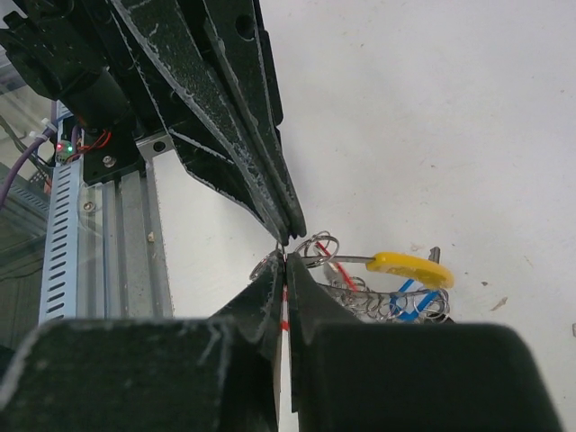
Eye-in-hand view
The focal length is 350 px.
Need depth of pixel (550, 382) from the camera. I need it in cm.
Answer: roughly 21cm
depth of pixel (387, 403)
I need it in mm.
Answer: roughly 30mm
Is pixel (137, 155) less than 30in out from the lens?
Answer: yes
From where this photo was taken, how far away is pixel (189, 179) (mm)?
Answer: roughly 360mm
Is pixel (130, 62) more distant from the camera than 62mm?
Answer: yes
